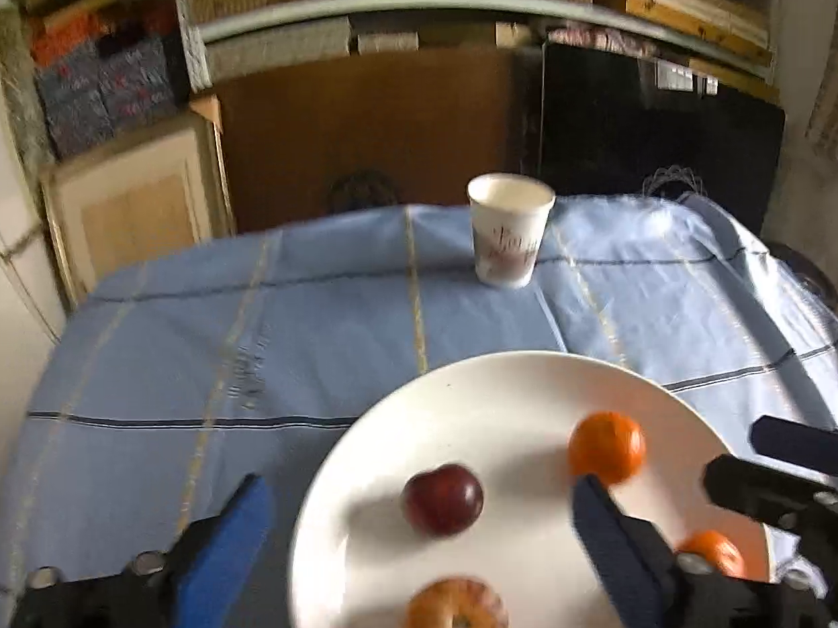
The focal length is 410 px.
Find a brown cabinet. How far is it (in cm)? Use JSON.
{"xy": [373, 129], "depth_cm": 96.8}
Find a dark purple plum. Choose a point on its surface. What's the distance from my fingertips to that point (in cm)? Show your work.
Where the fingertips would meet: pixel (419, 477), depth ≈ 13.1 cm
Dark purple plum: pixel (443, 499), depth ≈ 18.9 cm
Ahead = object depth − fingertip depth = 18.9 − 13.1 = 5.8 cm
Right of the fingertips ≈ 1.1 cm
Down from the fingertips ≈ 2.7 cm
Distance = √(ahead² + right² + down²) = √(5.8² + 1.1² + 2.7²) = 6.5 cm
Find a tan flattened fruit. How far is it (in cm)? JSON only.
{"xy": [454, 622], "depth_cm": 14.8}
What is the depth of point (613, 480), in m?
0.196
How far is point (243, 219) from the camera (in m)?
1.070
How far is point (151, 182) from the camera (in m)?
0.879
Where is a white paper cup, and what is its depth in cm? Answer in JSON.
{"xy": [507, 237], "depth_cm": 31.5}
